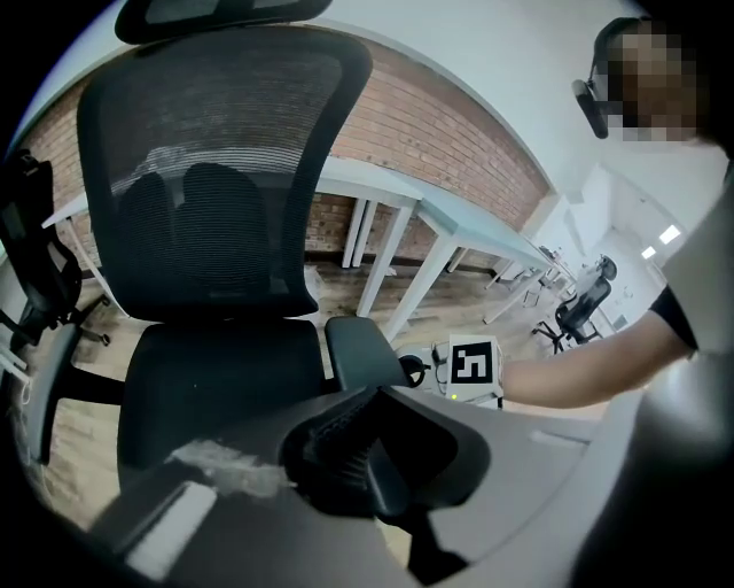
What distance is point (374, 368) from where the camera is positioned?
20.4 centimetres

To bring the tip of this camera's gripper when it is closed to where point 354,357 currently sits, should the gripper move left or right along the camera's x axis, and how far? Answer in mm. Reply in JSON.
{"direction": "left", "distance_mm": 31}

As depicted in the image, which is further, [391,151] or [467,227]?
[391,151]

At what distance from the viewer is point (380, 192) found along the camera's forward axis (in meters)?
0.484

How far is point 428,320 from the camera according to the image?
47.95 inches

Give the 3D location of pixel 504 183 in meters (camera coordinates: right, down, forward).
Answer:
(1.156, -1.041, 1.137)

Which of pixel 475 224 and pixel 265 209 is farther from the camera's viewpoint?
pixel 475 224

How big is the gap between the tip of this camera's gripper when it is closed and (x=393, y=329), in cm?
74.8

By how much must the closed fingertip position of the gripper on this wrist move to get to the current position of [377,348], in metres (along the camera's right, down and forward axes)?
(-0.002, 0.010, 0.114)

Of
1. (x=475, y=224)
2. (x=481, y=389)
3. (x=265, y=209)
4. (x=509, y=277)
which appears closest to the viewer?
(x=481, y=389)

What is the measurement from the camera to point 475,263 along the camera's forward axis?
1.915 metres

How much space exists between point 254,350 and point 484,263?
242.9 centimetres

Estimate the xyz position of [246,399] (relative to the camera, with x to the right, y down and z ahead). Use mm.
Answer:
(-243, 188, 259)

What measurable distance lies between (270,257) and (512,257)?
87.7 cm

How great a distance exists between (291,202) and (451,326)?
50.98 inches

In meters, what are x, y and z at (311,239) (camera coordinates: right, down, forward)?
(-0.434, -0.429, 1.136)

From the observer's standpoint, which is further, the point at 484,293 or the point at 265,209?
the point at 484,293

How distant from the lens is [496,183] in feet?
3.712

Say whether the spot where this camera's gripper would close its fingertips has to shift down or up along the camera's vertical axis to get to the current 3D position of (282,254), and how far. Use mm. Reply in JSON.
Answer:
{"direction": "up", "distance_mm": 131}

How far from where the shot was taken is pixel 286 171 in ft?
0.649

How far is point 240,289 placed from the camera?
0.906 feet

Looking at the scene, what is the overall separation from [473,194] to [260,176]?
156.8cm

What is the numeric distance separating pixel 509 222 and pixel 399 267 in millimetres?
1400

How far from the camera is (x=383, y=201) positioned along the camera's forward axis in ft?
1.700

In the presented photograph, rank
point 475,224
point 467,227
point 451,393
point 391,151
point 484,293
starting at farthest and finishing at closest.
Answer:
point 484,293 > point 391,151 > point 475,224 > point 467,227 > point 451,393

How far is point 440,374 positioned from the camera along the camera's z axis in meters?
0.212

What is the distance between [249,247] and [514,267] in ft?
8.851
